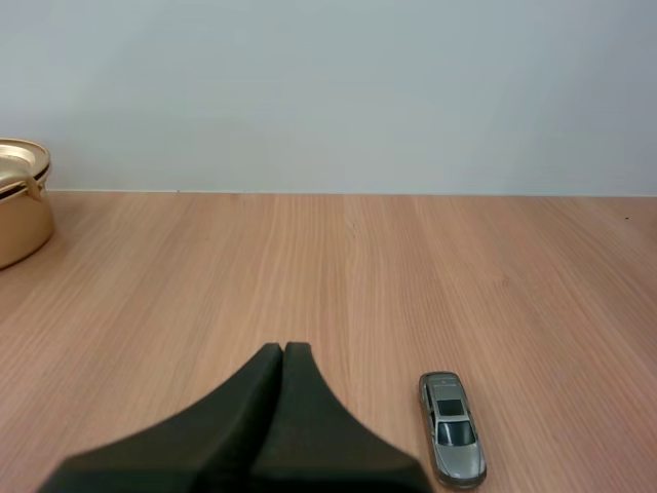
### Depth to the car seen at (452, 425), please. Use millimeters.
~217 millimeters.

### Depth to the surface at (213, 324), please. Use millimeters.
~303 millimeters.

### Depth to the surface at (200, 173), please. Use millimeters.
~470 millimeters.

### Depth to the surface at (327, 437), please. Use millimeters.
~63 millimeters.

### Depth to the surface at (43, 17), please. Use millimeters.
~377 millimeters.

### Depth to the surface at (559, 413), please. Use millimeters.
~243 millimeters.

